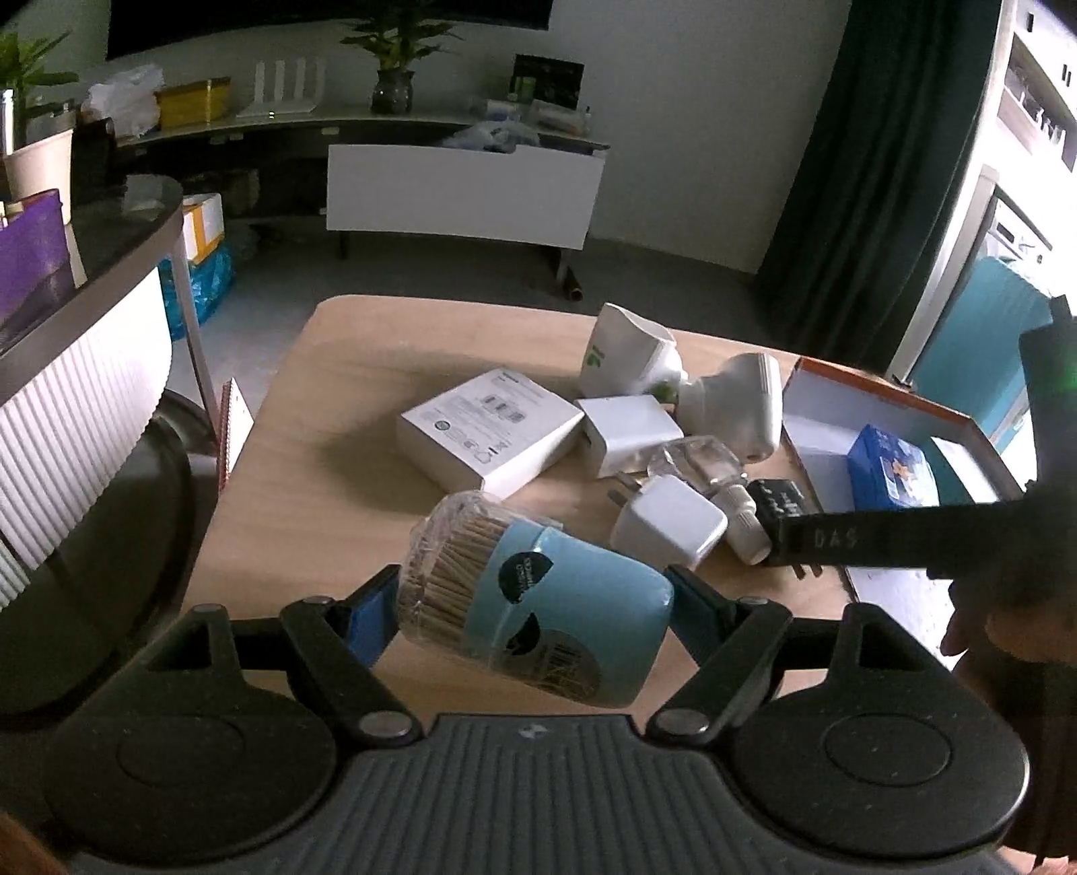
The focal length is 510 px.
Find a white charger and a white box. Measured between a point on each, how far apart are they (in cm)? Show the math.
White charger: pixel (667, 523), depth: about 20.6 cm
White box: pixel (488, 435), depth: about 22.9 cm
Offset in the image plane: about 8.6 cm
Depth offset = 22.9 - 20.6 = 2.3 cm
Distance = sqrt(offset in the image plane^2 + depth offset^2) = sqrt(8.6^2 + 2.3^2) = 8.9 cm
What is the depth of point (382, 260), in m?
1.276
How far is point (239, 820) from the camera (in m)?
0.037
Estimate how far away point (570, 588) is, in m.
0.119
